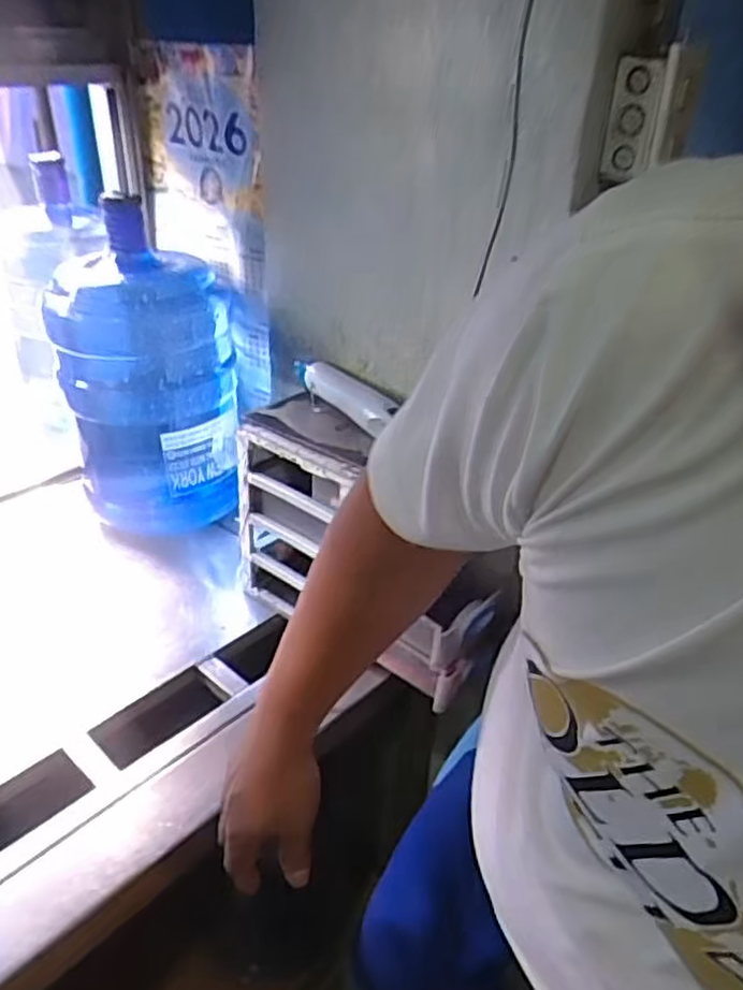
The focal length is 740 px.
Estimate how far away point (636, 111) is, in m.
0.636
